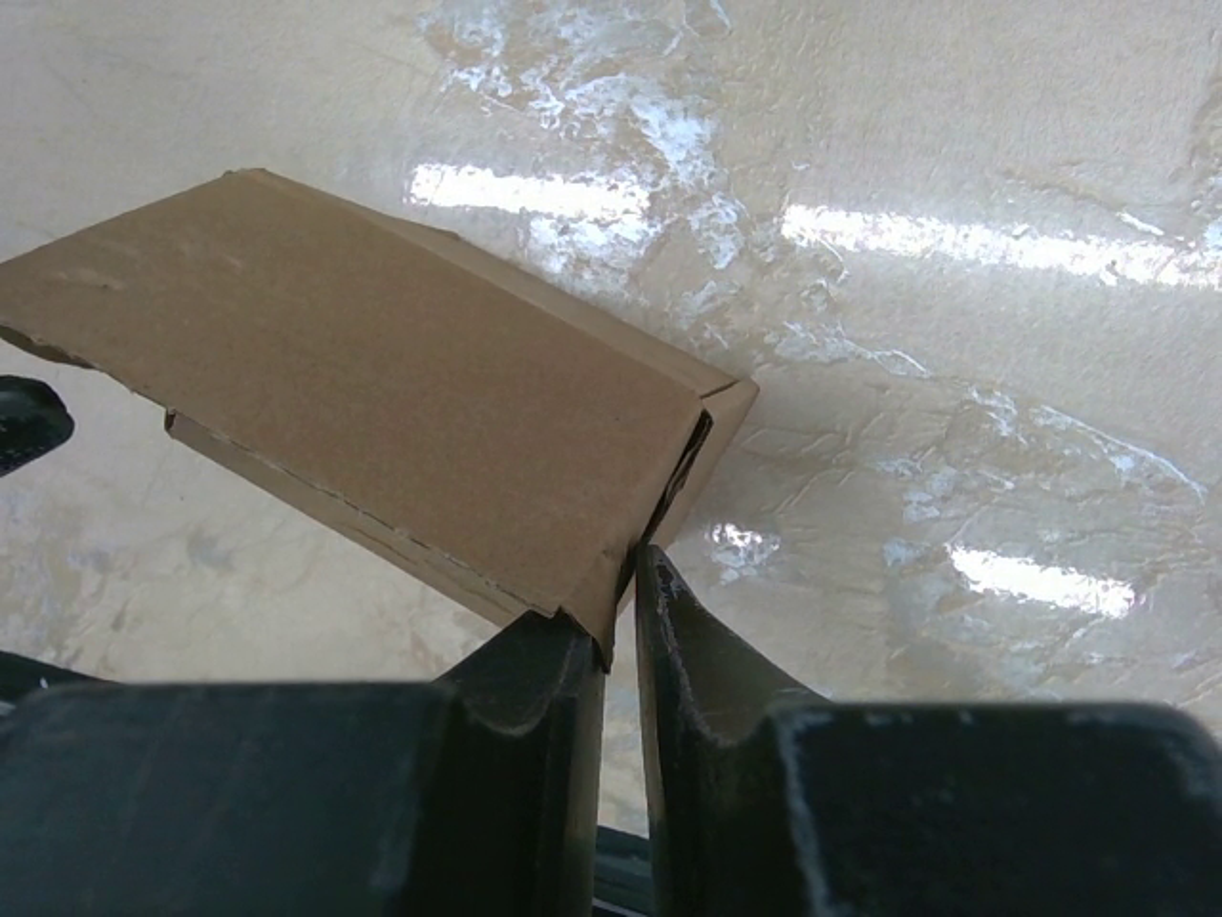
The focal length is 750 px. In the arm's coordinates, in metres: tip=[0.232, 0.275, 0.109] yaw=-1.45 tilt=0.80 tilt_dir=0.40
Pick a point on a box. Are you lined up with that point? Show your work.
Box: pixel (493, 434)
Spot straight below the gripper: (703, 491)
Error right in the image ≈ -0.014 m
Error up in the image ≈ 0.026 m
Image right, in the arm's axes = (cos(yaw), sin(yaw)) = (cos(-1.45), sin(-1.45)) = (0.121, -0.993)
Image up, in the arm's axes = (-sin(yaw), cos(yaw)) = (0.993, 0.121)
Move = error right · image right + error up · image up = -0.014 · (0.121, -0.993) + 0.026 · (0.993, 0.121) = (0.024, 0.017) m
Goal = tip + move = (0.232, 0.275) + (0.024, 0.017) = (0.256, 0.292) m
Distance to move = √(0.024² + 0.017²) = 0.029 m
Lined up (within 0.02 m)? 0.029 ≥ 0.02, so no
